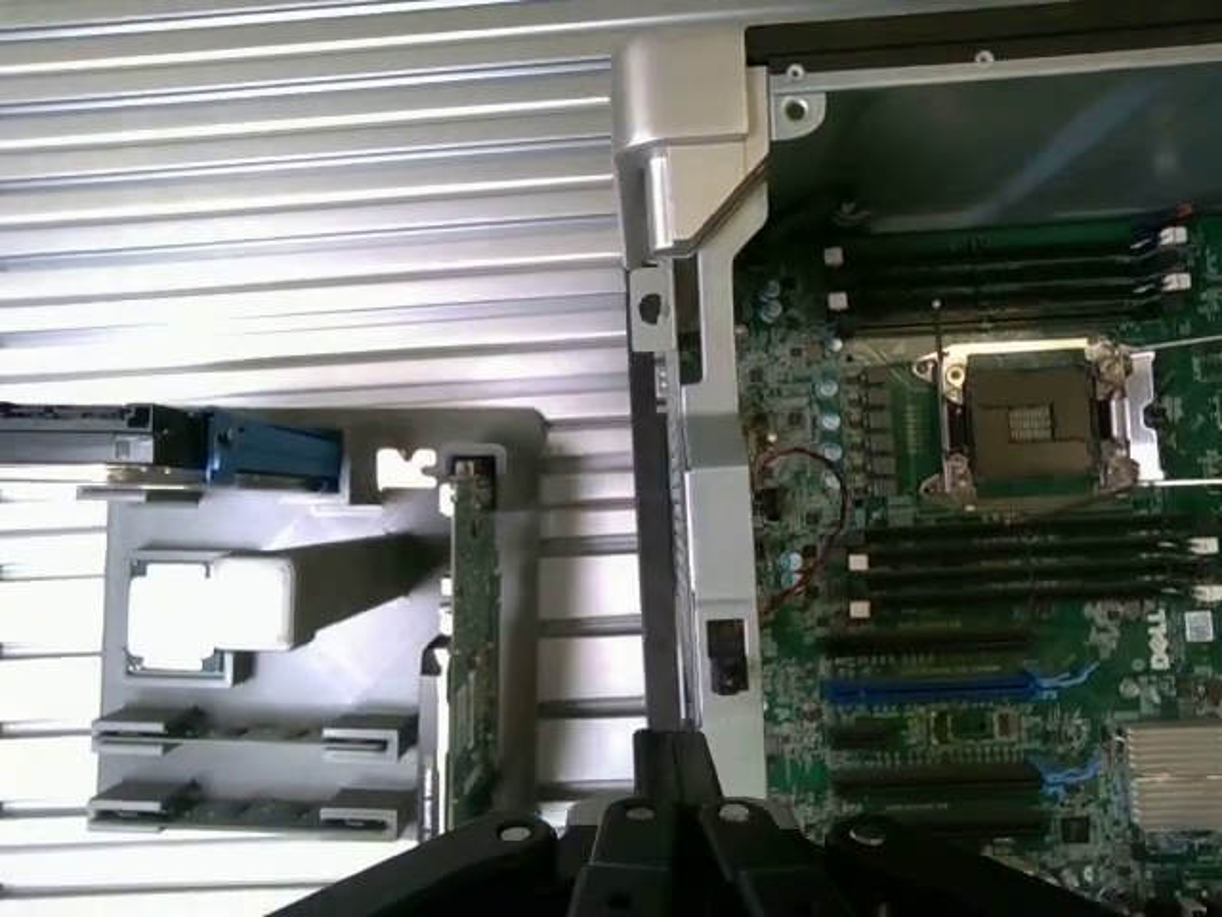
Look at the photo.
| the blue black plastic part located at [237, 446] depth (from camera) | 0.252 meters |
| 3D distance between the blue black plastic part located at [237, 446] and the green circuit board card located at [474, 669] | 0.129 meters |
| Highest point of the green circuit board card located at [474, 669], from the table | 0.077 meters |
